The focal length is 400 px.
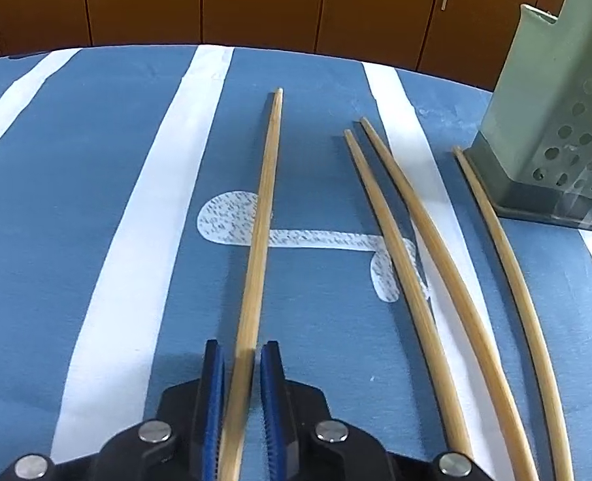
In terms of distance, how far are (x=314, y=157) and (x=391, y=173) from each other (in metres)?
0.042

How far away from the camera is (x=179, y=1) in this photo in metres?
1.076

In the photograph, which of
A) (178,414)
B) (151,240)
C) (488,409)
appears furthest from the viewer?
(151,240)

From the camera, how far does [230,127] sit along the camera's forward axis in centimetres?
22.0

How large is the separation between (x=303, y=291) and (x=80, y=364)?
0.283 ft

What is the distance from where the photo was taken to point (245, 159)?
202 mm

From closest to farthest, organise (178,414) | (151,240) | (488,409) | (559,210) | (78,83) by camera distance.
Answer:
(178,414)
(488,409)
(151,240)
(559,210)
(78,83)

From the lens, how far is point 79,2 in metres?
1.002

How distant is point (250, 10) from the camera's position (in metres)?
1.133

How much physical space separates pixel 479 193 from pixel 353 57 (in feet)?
4.098

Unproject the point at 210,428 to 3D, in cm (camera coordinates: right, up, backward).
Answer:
(-1.7, -3.9, -7.6)

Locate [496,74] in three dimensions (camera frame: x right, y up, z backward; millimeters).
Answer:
(804, 644, -1340)

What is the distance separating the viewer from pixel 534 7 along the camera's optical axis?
1.110 m

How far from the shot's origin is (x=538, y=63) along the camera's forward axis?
158 millimetres

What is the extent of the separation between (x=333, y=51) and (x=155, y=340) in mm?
1341

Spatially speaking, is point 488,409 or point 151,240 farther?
point 151,240

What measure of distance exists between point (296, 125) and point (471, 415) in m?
0.177

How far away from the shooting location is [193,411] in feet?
0.270

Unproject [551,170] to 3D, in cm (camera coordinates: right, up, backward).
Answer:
(14.1, 3.9, -18.5)

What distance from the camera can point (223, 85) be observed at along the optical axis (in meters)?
0.252

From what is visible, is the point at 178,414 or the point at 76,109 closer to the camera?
the point at 178,414

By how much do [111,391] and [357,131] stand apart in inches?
7.61

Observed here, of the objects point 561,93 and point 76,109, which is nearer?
point 561,93
